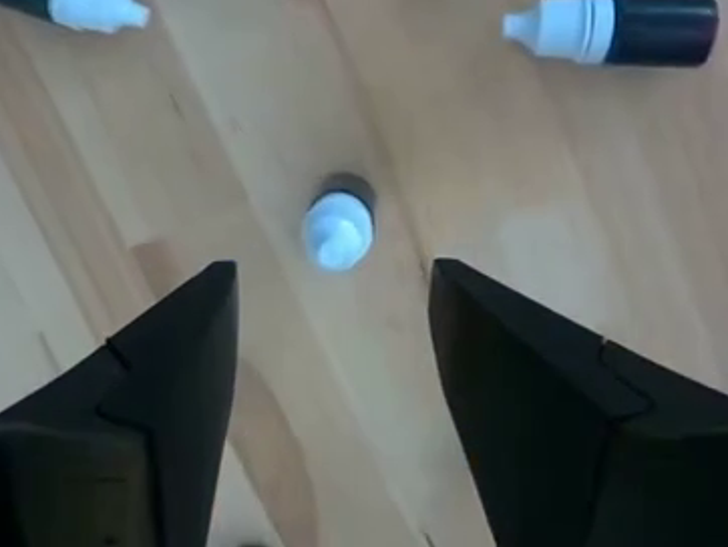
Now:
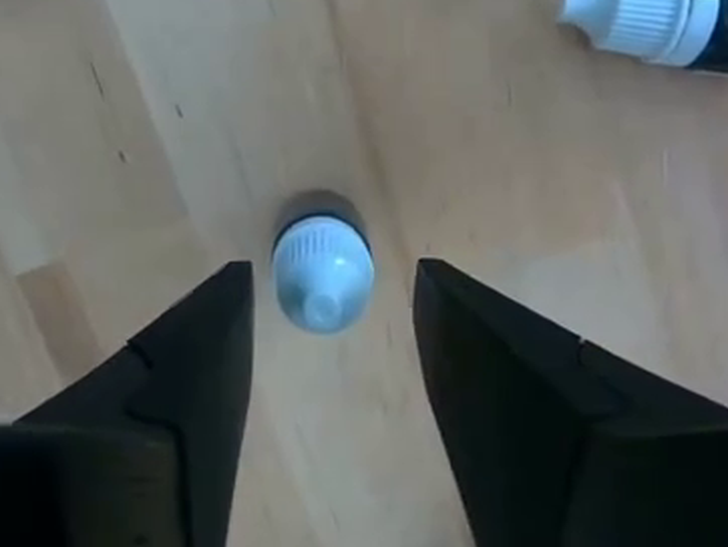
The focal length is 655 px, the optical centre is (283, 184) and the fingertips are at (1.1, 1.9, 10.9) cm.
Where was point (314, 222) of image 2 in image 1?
[330, 197]
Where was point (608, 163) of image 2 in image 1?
[557, 140]
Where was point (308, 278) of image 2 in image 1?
[323, 235]
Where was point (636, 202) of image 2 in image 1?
[583, 167]
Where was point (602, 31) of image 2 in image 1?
[533, 43]
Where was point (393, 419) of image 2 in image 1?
[406, 338]
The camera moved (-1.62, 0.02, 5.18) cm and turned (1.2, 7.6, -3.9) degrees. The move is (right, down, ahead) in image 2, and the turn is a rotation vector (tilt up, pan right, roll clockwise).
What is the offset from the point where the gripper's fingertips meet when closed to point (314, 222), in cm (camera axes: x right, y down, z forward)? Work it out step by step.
In image 1: (330, 197)
Lens distortion: small
With the camera's turn undone = (330, 197) rotated by (-1.2, -7.6, 3.9) degrees = (242, 211)
Parallax in x = 242 − 314 = -72 px
Pixels from centre = 242 − 283 = -41 px
Depth = (focal length × move right − pixels from centre × move ahead) / parallax = (655 × (-1.62) − (-41) × 5.18) / (-72) = (-1061.1 − (-212.38)) / (-72) = -848.72 / (-72) = 11.8 cm
Right of the camera = (x − centre x) × depth / focal length = (314 − 283) × 11.8 / 655 = 0.6 cm
Down from the camera = (y − centre y) × depth / focal length = (222 − 184) × 11.8 / 655 = 0.7 cm
From the fingertips = (right, down, depth) − fingertips = (0.6, 0.7, 11.8) − (1.1, 1.9, 10.9) = (-0.5, -1.2, 0.9) cm
If I closed now, would that point be between the fingertips? maybe
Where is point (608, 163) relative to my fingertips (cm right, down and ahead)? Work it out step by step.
In image 1: (557, 140)
Lens distortion: small
With the camera's turn undone = (557, 140) rotated by (-1.2, -7.6, 3.9) degrees = (461, 170)
Parallax in x = 461 − 608 = -147 px
Pixels from centre = 461 − 283 = 178 px
Depth = (focal length × move right − pixels from centre × move ahead) / parallax = (655 × (-1.62) − 178 × 5.18) / (-147) = (-1061.1 − 922.04) / (-147) = -1983.14 / (-147) = 13.5 cm
Right of the camera = (x − centre x) × depth / focal length = (608 − 283) × 13.5 / 655 = 6.7 cm
Down from the camera = (y − centre y) × depth / focal length = (163 − 184) × 13.5 / 655 = -0.4 cm
From the fingertips = (right, down, depth) − fingertips = (6.7, -0.4, 13.5) − (1.1, 1.9, 10.9) = (5.6, -2.3, 2.6) cm
If I closed now, would that point be between the fingertips? no
